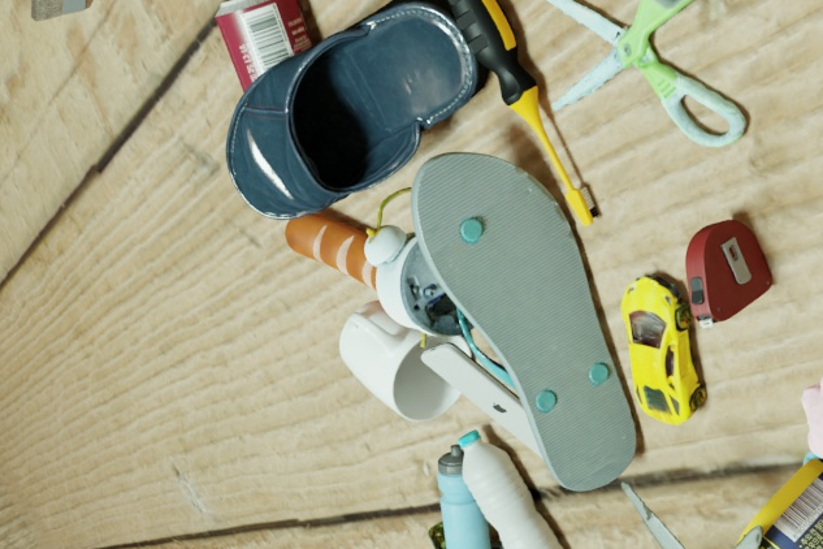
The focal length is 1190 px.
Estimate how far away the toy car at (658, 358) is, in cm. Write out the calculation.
Opposite edges: (649, 274), (676, 424)
Actual size ≈ 10.2 cm
Size in the image = sqrt((676 - 649)^2 + (424 - 274)^2) = 152 px
Distance = focal length * actual size / size in the image = 1190 * 10.2 / 152 = 79.9 cm
